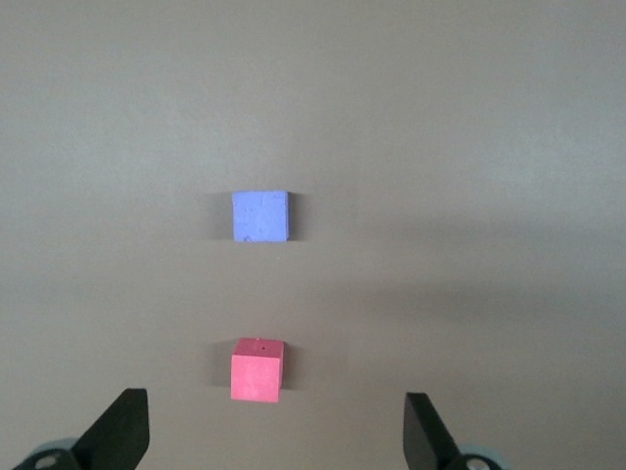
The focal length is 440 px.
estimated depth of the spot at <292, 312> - 58.1 cm
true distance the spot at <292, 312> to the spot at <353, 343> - 9.4 cm
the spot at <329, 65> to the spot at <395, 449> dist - 52.5 cm
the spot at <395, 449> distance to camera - 60.3 cm
